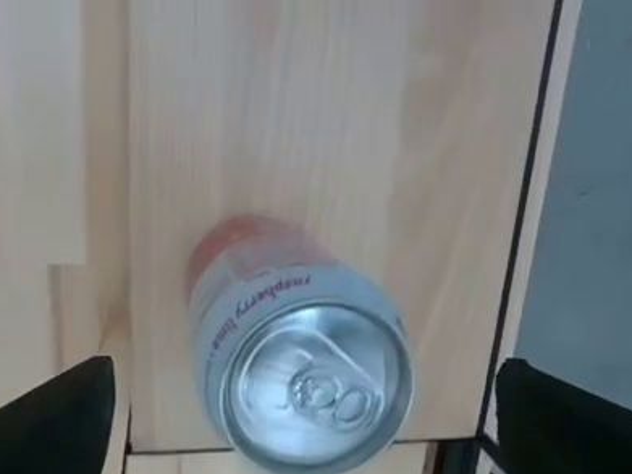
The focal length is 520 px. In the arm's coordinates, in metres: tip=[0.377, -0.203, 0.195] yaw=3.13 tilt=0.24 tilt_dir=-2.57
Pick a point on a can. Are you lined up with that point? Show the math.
Can: pixel (303, 361)
Where the gripper would land: (261, 318)
Offset right in the image ≈ 0.013 m
Offset up in the image ≈ -0.014 m
Image right, in the arm's axes = (cos(yaw), sin(yaw)) = (cos(3.13), sin(3.13)) = (-1.000, 0.012)
Image up, in the arm's axes = (-sin(yaw), cos(yaw)) = (-0.012, -1.000)
Move = offset right × image right + offset up × image up = 0.013 × (-1.000, 0.012) + (-0.014) × (-0.012, -1.000) = (-0.013, 0.014) m
Goal = tip + move = (0.377, -0.203) + (-0.013, 0.014) = (0.364, -0.189) m
Length of the move = √((-0.013)² + 0.014²) = 0.019 m
Lined up (within 0.02 m)? 0.019 < 0.02, so yes
